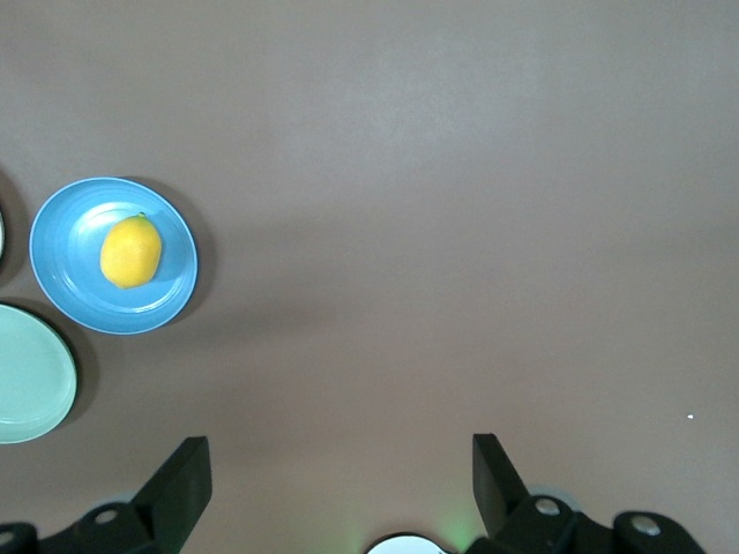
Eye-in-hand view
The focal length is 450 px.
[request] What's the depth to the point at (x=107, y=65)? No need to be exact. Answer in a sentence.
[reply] The depth of the point at (x=107, y=65) is 52cm.
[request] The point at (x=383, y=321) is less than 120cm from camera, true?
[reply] yes
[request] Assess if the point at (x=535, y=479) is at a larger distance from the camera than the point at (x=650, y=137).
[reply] yes
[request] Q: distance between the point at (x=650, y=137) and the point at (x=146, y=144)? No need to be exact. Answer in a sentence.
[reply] Measured point to point, the point at (x=650, y=137) and the point at (x=146, y=144) are 64cm apart.
